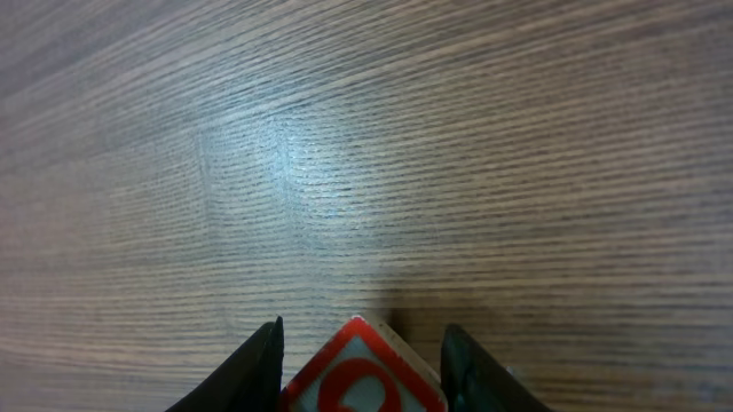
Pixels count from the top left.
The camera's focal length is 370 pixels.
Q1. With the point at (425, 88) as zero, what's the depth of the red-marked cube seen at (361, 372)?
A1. About -2.6 cm.

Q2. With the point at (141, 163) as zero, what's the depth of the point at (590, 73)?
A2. About -5.8 cm.

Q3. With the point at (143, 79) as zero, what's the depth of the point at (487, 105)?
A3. About -4.4 cm.

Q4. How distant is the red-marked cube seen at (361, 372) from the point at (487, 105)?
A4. About 7.9 cm.

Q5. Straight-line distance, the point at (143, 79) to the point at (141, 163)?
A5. About 3.4 cm.

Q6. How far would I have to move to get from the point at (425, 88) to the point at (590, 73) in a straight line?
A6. About 4.4 cm.

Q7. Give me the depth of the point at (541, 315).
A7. About 10.7 cm.

